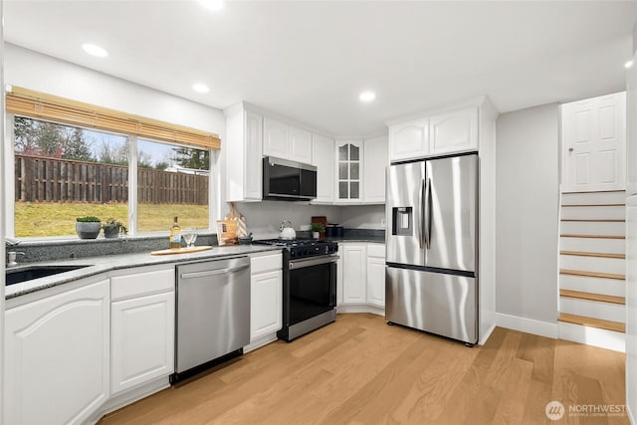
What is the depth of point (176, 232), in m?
2.67
